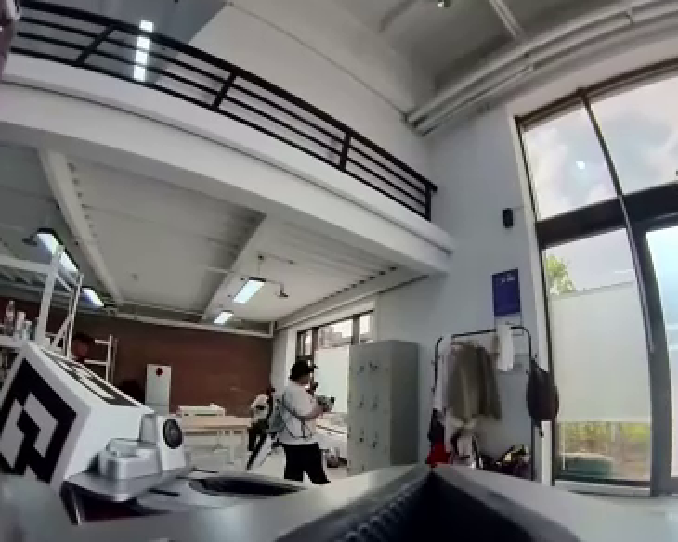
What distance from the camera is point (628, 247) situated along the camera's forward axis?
1.664 m

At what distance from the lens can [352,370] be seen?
11.833 feet

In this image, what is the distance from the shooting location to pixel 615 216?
1.803 metres

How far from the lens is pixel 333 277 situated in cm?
451.2

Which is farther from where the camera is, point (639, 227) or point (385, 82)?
point (385, 82)

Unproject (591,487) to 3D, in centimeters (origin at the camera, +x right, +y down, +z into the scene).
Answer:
(205.8, 183.2, 125.9)

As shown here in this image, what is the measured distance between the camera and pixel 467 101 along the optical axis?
3428mm

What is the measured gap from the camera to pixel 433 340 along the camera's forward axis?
3037 mm

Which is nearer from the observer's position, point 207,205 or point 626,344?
point 626,344

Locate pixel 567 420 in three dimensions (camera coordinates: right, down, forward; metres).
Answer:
(2.011, 1.323, 1.705)

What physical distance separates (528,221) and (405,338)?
2.067 metres

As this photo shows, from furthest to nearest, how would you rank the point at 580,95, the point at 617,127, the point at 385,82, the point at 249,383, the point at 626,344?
the point at 249,383, the point at 385,82, the point at 580,95, the point at 617,127, the point at 626,344

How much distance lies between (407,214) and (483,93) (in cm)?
217.4

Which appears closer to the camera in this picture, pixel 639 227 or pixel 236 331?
pixel 639 227

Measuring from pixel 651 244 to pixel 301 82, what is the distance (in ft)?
12.767

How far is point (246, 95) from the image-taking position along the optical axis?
2639 mm

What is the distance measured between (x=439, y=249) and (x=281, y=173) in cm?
189.6

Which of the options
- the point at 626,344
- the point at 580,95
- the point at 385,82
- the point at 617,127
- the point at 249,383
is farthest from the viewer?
the point at 249,383

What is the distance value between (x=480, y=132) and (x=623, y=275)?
8.557 feet

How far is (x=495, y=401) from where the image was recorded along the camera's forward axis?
2046 mm

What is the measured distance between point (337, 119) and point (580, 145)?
8.992 ft

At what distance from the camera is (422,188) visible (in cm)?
371.3

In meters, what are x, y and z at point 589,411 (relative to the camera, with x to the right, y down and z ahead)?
(2.127, 1.176, 1.559)
